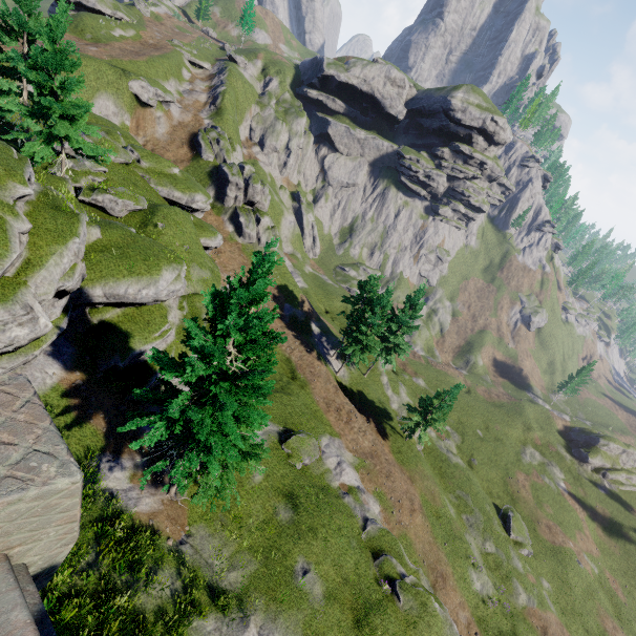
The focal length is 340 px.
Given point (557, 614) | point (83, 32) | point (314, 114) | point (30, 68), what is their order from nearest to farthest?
point (30, 68) < point (557, 614) < point (83, 32) < point (314, 114)

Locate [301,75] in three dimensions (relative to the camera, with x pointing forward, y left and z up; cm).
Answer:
(7599, 370, 5598)

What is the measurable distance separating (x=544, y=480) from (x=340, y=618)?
4944cm

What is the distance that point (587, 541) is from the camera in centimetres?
4717

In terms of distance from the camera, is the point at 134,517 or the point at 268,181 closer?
the point at 134,517

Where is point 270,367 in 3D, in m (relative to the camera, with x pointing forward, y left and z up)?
(14.13, 1.99, -2.07)

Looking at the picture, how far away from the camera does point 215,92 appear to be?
189ft

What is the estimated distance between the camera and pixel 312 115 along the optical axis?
251 feet

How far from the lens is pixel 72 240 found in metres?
15.1

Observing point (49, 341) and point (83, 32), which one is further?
point (83, 32)

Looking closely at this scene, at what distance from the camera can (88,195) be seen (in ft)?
84.5

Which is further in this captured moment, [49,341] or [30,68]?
[30,68]

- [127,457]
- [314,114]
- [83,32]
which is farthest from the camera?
[314,114]

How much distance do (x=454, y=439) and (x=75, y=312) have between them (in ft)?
167

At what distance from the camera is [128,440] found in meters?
17.1

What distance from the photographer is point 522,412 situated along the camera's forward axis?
6480 cm

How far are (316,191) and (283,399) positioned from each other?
56891 mm

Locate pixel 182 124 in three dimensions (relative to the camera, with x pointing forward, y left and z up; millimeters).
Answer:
(51335, 20963, 29979)

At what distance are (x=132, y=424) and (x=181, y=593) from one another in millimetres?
7365

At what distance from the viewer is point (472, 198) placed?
256 ft

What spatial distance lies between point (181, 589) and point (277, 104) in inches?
3121

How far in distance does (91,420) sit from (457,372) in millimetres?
66038

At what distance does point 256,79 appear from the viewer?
70.2m
